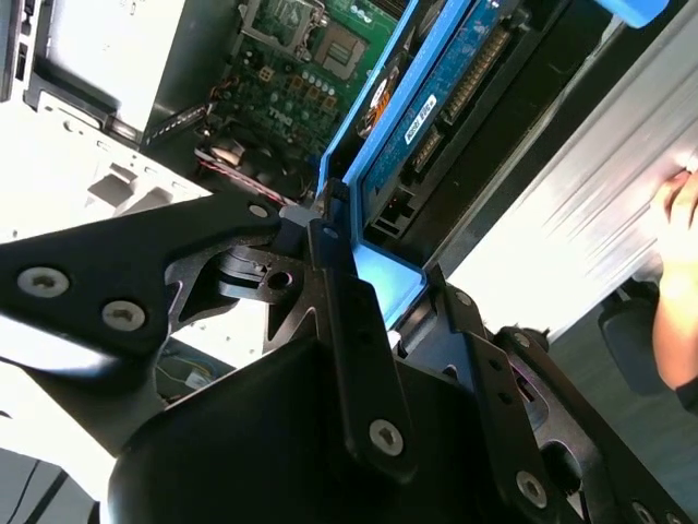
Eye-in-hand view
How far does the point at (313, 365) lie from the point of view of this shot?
Depth: 81 millimetres.
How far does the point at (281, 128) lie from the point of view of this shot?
Depth: 454 millimetres.
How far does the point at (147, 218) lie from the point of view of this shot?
Depth: 89 millimetres.
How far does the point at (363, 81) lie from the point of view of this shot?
Depth: 422 millimetres.
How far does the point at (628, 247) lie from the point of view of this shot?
Depth: 506 millimetres.
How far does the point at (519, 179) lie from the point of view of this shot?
Depth: 299 millimetres.
